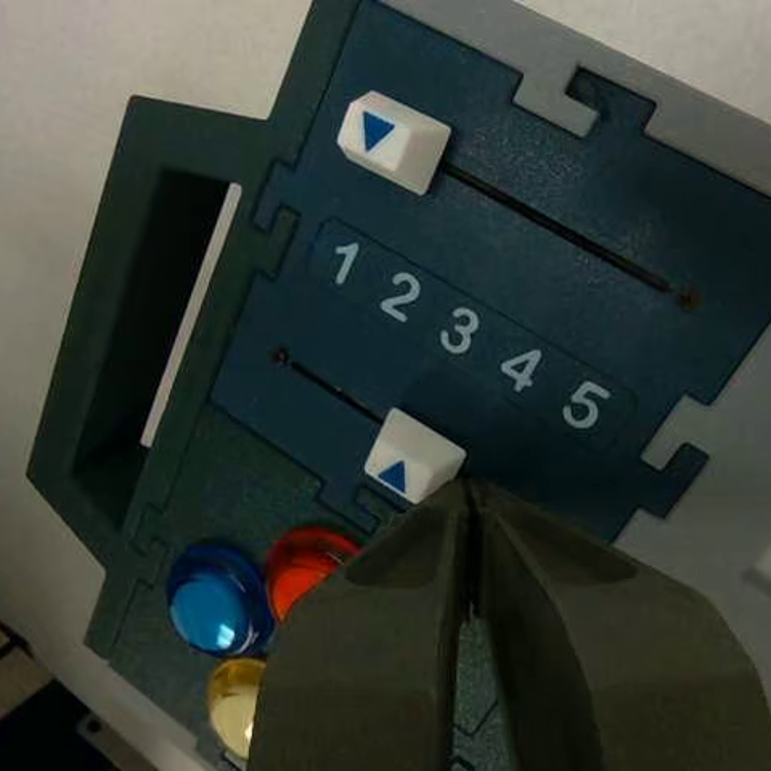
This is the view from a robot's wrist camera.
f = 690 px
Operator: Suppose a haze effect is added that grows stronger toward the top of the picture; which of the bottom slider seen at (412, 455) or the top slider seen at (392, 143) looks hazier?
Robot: the top slider
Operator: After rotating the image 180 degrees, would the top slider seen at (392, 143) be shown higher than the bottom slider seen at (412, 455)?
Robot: no
